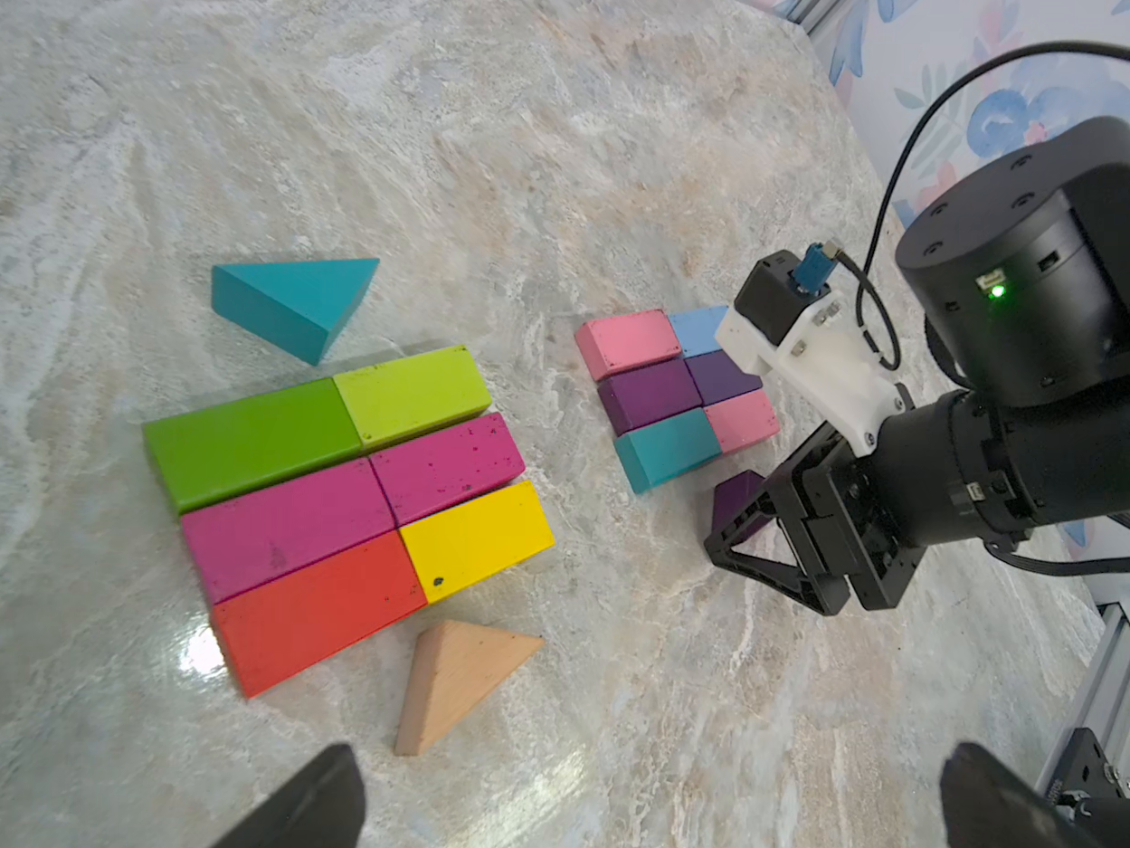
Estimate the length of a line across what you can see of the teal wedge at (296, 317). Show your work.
Physical span ≈ 3.6 cm
Opposite edges: (295, 262), (298, 359)
Span in the image = √((298 - 295)² + (359 - 262)²) = 97 px
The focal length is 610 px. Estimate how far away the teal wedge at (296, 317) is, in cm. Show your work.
Depth = focal length × physical span / span in the image = 610 × 3.6 / 97 = 22.6 cm
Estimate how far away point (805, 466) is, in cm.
28.2
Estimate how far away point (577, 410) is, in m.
0.321
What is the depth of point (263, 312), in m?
0.228
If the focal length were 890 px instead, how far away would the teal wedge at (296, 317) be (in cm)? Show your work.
Depth = focal length × physical span / span in the image = 890 × 3.6 / 97 = 33.0 cm
